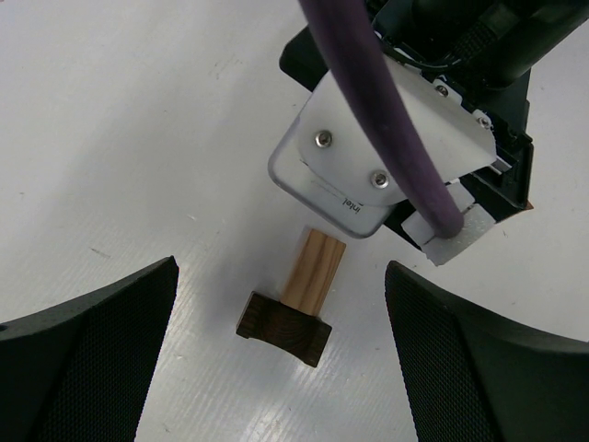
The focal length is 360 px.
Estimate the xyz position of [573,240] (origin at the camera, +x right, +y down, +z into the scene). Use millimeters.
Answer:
(249, 16, 316)

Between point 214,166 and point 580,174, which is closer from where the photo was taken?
point 214,166

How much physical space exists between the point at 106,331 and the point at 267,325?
168 millimetres

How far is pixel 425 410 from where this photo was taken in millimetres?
102

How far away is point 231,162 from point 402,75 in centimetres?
18.7

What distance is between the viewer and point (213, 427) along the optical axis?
25.5 cm

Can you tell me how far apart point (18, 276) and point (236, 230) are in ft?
0.504

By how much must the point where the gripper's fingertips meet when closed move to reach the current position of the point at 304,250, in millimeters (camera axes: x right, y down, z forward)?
(14, 3, 118)

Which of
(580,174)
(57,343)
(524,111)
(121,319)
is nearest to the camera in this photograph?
(57,343)

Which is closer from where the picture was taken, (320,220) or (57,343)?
(57,343)

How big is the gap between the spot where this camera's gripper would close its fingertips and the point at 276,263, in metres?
0.128

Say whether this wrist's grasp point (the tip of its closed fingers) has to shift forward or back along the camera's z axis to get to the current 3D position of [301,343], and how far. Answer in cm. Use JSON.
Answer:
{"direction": "forward", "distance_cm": 10.4}

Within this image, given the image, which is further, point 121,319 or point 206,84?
point 206,84

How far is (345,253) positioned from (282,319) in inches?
2.82

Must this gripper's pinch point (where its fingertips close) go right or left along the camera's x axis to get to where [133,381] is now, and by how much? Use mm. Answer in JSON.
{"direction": "left", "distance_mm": 43}

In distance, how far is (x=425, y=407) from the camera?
10.2 centimetres

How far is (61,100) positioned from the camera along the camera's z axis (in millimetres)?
268

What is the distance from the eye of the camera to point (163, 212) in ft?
0.882

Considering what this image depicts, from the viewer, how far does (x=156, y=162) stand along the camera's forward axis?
0.895 ft

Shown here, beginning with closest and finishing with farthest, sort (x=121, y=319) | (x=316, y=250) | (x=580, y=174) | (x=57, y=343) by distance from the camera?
(x=57, y=343) → (x=121, y=319) → (x=316, y=250) → (x=580, y=174)

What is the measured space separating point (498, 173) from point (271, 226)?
0.550 feet

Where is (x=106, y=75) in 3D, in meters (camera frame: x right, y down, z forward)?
(-0.145, -0.115, 0.276)

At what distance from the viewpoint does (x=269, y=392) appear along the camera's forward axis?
26.3 centimetres

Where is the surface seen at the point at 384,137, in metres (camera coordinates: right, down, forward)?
(0.017, -0.016, 0.068)

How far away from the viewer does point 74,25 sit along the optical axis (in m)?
0.277

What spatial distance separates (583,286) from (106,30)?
0.453 m

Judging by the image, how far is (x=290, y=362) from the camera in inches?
10.56
